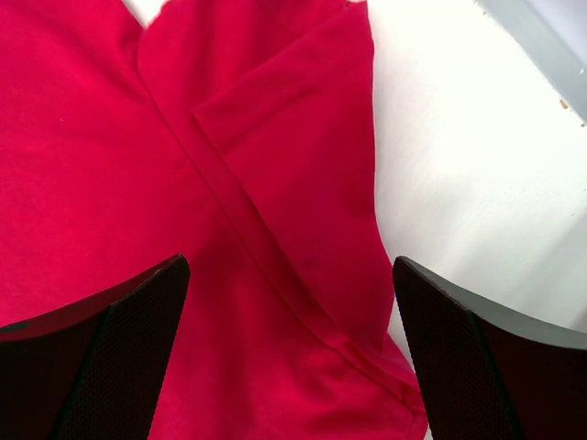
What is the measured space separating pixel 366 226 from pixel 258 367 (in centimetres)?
8.3

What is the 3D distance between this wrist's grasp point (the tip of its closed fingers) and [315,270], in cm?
2.2

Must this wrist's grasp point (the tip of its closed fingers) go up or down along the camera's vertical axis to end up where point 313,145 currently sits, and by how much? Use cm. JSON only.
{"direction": "up", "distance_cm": 5.2}

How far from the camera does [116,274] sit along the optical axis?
158 mm

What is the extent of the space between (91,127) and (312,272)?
116mm

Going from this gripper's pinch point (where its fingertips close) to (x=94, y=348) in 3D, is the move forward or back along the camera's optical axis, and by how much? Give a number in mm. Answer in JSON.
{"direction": "back", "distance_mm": 68}

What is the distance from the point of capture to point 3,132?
0.487 ft

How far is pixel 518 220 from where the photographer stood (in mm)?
184

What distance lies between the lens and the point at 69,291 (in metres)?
0.156

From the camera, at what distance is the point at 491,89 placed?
0.177 m

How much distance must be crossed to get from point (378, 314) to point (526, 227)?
9.2cm

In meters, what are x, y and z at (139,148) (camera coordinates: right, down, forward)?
(-0.068, -0.031, 0.156)

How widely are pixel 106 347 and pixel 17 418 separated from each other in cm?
2.4

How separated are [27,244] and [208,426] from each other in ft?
0.374

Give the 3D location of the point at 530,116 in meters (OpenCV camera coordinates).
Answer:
(0.120, -0.052, 0.181)

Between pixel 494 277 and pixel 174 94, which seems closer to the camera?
pixel 174 94

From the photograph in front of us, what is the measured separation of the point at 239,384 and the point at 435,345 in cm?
9.9

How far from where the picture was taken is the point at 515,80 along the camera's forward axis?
0.179m

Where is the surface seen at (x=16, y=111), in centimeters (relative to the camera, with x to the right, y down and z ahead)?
(-11.6, -4.5, 14.8)

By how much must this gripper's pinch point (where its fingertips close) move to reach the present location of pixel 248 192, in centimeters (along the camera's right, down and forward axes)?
(-1.8, -3.0, 1.4)

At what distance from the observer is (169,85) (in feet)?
0.510

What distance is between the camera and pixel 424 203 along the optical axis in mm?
177

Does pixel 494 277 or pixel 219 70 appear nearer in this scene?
pixel 219 70

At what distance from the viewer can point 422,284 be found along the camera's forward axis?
0.117 metres

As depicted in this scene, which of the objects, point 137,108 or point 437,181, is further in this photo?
point 437,181
